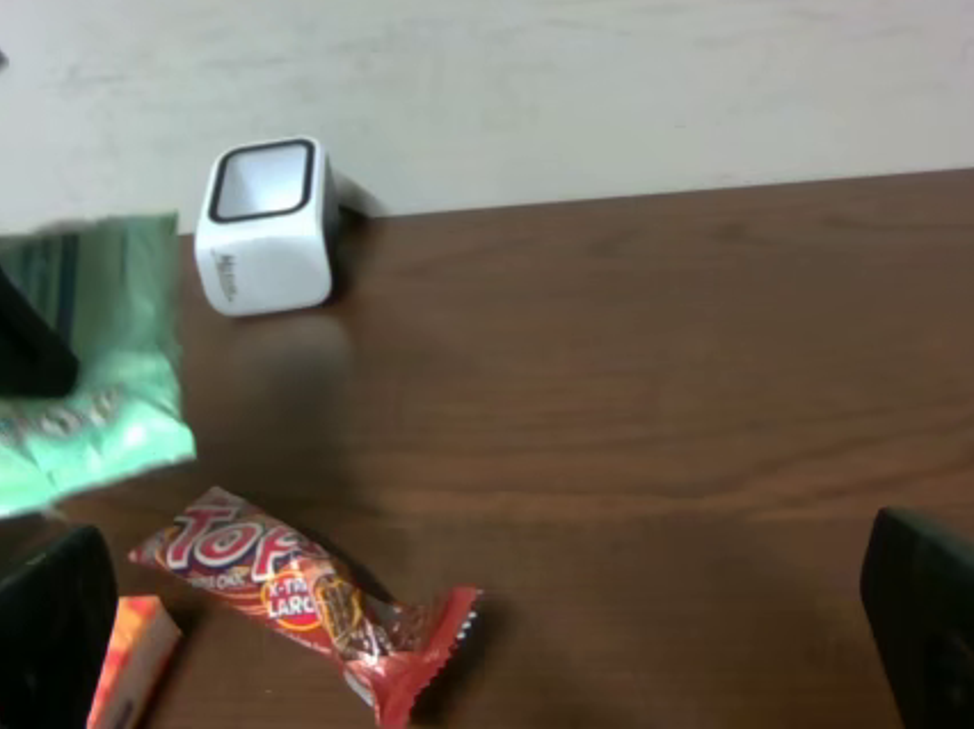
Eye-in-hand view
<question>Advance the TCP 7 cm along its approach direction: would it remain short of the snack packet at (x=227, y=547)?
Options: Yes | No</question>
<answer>Yes</answer>
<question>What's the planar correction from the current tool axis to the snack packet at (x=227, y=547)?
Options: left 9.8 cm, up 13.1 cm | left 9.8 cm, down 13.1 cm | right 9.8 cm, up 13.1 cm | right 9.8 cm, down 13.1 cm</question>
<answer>left 9.8 cm, down 13.1 cm</answer>
